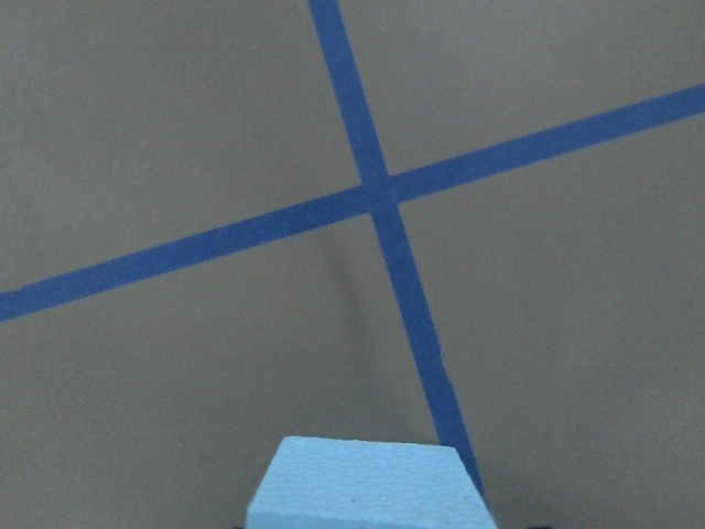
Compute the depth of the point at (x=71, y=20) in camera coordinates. around 7.2 inches
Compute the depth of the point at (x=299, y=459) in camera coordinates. around 6.1 inches
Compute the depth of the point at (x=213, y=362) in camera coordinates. around 7.1 inches
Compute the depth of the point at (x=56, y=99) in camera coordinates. around 7.2 inches
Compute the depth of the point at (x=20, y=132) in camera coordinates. around 7.2 inches
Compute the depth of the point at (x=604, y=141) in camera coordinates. around 7.1 inches
